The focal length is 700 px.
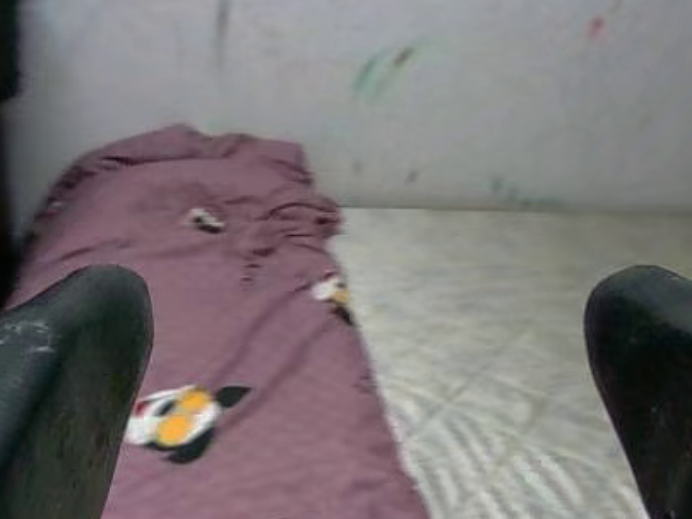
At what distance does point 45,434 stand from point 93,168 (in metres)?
1.207

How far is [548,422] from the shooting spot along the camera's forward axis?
79.4 centimetres

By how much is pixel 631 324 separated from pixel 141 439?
654 mm

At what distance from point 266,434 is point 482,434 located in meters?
0.238

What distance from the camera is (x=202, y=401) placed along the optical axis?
28.77 inches

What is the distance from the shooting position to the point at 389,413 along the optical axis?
30.77 inches

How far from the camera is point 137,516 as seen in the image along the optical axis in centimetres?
58.9

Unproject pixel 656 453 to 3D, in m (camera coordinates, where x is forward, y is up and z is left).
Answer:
(0.084, -0.023, -0.037)

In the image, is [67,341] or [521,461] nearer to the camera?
[67,341]

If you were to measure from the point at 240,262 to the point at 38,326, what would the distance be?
94.4 centimetres

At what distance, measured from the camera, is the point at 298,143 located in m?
1.336

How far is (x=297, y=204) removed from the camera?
118.5cm

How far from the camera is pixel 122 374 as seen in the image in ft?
0.303

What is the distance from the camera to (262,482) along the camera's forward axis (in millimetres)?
634

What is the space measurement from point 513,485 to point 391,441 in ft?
0.417

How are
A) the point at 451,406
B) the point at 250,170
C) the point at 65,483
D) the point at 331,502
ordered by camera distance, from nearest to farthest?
the point at 65,483
the point at 331,502
the point at 451,406
the point at 250,170

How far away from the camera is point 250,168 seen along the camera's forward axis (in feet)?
4.011

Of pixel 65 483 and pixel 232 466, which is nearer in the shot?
pixel 65 483

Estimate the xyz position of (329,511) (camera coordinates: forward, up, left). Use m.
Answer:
(0.609, -0.221, 0.015)

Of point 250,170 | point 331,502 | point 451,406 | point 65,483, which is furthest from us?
point 250,170

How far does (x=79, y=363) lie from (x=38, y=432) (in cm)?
1.1

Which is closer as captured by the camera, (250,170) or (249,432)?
(249,432)

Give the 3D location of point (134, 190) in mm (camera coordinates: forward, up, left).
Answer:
(1116, 110, 343)
